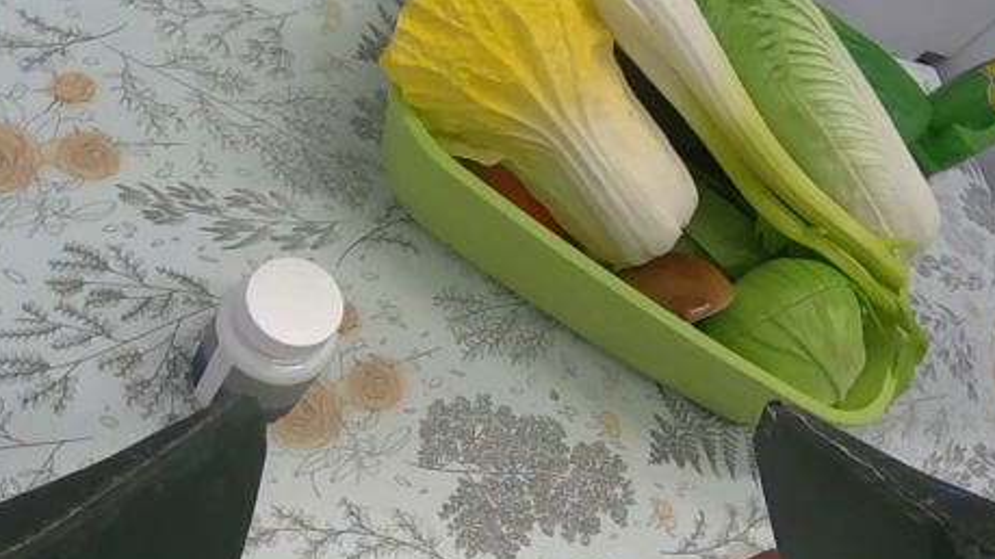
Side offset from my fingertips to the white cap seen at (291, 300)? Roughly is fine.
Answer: Left 9 cm.
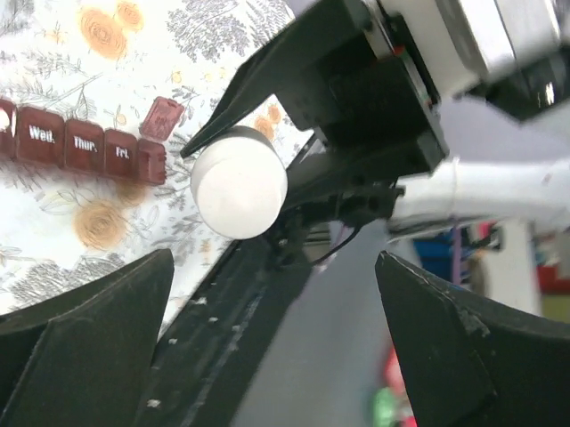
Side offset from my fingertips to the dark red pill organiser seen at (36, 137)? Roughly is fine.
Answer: Left 16 cm.
